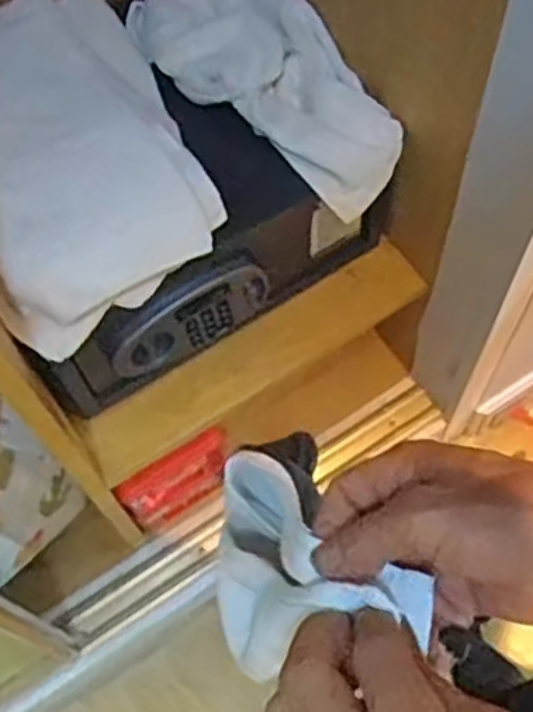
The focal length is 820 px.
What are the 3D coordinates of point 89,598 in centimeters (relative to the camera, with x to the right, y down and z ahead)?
(-22.8, 31.0, 110.9)

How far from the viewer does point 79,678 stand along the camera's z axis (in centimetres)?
112.7

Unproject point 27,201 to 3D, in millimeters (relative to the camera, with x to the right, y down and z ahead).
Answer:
(-208, -134, 709)

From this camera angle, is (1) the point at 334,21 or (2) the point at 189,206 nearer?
(2) the point at 189,206

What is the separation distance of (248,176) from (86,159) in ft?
0.762

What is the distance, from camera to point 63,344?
0.742 m

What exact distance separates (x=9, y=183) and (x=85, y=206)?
0.067 metres

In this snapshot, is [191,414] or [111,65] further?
[191,414]

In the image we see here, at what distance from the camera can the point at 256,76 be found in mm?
838

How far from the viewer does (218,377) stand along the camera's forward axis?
988mm

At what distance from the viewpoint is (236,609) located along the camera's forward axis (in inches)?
24.73

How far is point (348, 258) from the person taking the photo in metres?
1.000

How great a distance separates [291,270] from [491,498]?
0.695 meters

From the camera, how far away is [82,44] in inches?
33.18

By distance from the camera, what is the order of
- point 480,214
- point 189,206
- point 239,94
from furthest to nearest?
point 480,214 → point 239,94 → point 189,206

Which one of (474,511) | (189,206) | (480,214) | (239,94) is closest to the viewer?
(474,511)

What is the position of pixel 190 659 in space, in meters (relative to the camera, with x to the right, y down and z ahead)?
(-0.100, 0.398, 1.144)

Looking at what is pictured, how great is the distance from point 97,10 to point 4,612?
0.619 m

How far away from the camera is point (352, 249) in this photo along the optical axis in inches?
39.10

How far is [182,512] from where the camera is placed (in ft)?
3.697

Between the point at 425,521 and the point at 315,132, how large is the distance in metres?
0.584

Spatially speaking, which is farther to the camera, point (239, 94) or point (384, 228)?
point (384, 228)

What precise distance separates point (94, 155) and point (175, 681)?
729mm
